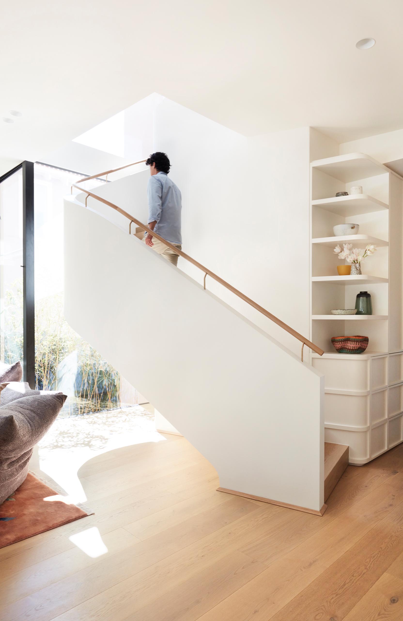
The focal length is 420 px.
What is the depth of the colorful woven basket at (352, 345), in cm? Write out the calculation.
Opposite edges: (331, 343), (368, 343)
True size ≈ 32.0 cm
Size in pixels = 368 − 331 = 37 px
Distance = focal length × true size ÷ size in pixels = 420 × 32.0 ÷ 37 = 363.2 cm
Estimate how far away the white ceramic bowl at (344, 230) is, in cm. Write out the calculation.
Opposite edges: (333, 230), (359, 228)
True size ≈ 22.9 cm
Size in pixels = √((359 − 333)² + (230 − 228)²) = 26 px
Distance = focal length × true size ÷ size in pixels = 420 × 22.9 ÷ 26 = 369.9 cm
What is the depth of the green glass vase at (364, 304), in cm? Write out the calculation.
Opposite edges: (363, 291), (363, 314)
True size ≈ 21.6 cm
Size in pixels = 314 − 291 = 23 px
Distance = focal length × true size ÷ size in pixels = 420 × 21.6 ÷ 23 = 394.4 cm
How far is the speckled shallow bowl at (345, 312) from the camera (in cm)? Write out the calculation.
Opposite edges: (330, 311), (356, 311)
True size ≈ 23.1 cm
Size in pixels = 356 − 330 = 26 px
Distance = focal length × true size ÷ size in pixels = 420 × 23.1 ÷ 26 = 373.2 cm
